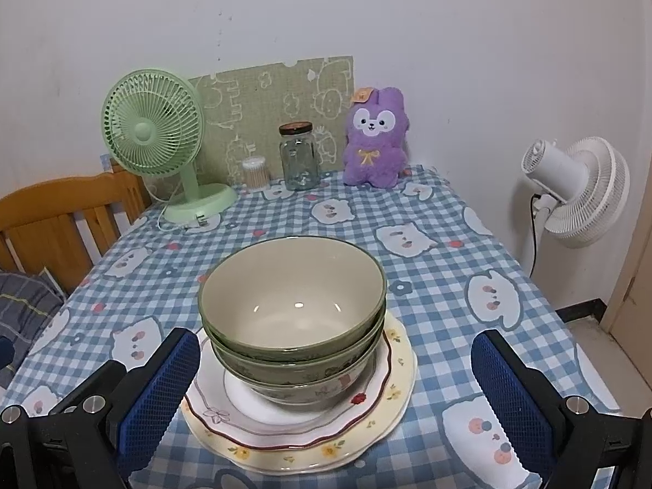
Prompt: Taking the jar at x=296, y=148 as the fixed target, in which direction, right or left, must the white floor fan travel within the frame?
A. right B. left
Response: B

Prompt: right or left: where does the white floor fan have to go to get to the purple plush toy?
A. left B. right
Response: A

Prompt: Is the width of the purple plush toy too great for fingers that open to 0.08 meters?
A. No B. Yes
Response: B

